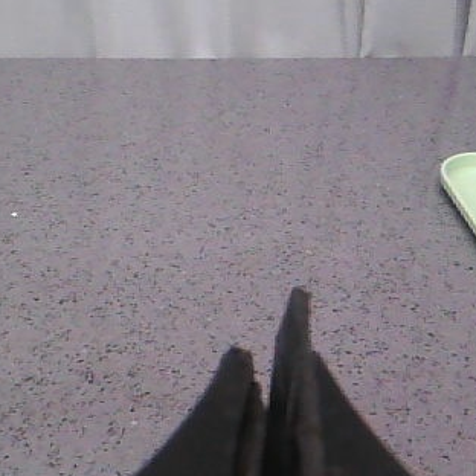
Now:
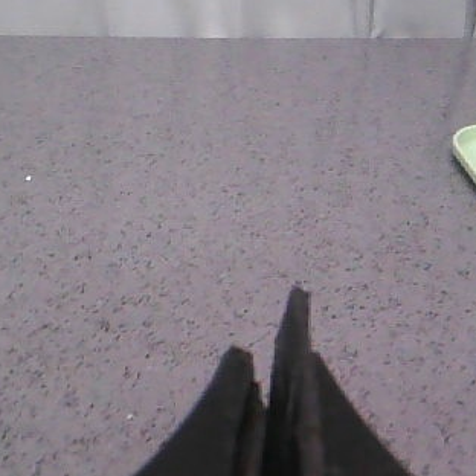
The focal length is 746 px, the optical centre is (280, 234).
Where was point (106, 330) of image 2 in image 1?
[90, 381]
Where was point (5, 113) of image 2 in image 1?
out of view
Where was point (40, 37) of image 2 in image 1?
[27, 58]
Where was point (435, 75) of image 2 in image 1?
[424, 97]
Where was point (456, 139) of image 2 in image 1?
[444, 168]
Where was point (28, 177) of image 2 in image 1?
[14, 213]
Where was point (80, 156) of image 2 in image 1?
[66, 189]
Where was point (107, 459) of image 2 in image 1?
out of view
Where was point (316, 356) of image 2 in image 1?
on the gripper
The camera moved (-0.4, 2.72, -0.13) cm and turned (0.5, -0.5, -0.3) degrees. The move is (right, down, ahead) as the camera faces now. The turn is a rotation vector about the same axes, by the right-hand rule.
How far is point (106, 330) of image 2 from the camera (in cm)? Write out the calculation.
Same point in image 1: (90, 381)
Lens distortion: small
Corrected for the turn = (90, 381) rotated by (-0.5, 0.5, 0.3) degrees = (96, 386)
Shift in y = 386 − 330 = 56 px
Pixels from centre = 386 − 234 = 152 px
Depth = (focal length × move down − pixels from centre × move ahead) / shift = (746 × 2.72 − 152 × (-0.13)) / 56 = (2029.12 − (-19.76)) / 56 = 2048.88 / 56 = 36.6 cm
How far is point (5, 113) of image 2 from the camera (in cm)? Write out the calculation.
Same point in image 1: out of view, so can't triangulate
Estimated depth ≈ 56.4 cm
